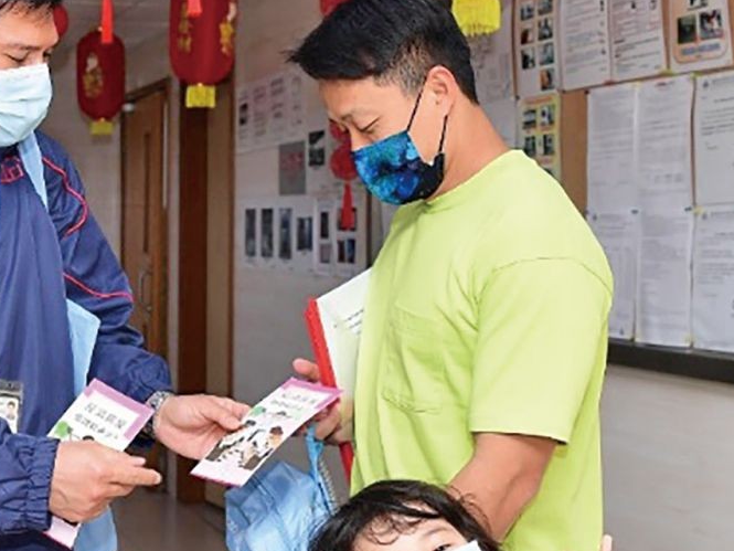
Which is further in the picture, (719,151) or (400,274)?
(719,151)

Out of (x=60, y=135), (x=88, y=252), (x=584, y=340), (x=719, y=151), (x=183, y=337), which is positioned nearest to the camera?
(x=584, y=340)

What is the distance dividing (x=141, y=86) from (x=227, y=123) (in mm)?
1457

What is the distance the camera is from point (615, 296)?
341cm

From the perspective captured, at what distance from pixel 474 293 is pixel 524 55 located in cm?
222

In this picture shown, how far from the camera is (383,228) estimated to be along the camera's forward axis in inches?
181

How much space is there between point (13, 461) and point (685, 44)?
2.07m

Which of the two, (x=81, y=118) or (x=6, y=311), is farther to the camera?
(x=81, y=118)

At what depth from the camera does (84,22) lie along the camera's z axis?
6689mm

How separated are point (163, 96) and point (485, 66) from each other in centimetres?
347

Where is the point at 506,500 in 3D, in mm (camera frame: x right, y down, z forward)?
(157, 259, 1502)

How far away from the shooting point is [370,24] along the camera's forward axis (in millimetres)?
1678

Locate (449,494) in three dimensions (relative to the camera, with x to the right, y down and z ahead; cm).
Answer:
(9, 25, 147)

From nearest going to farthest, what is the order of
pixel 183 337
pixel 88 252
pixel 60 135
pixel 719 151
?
pixel 88 252
pixel 719 151
pixel 183 337
pixel 60 135

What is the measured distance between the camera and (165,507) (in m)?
6.48

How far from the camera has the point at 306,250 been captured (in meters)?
5.15

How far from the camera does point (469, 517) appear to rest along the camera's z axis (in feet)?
4.80

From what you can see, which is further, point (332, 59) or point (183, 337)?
point (183, 337)

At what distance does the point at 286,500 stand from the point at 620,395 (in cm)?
185

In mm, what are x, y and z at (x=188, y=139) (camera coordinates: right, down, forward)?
(-947, -719, 6618)

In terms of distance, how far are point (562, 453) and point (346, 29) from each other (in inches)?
24.2

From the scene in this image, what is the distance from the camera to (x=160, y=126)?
7.11 m

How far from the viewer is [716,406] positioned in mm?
3014
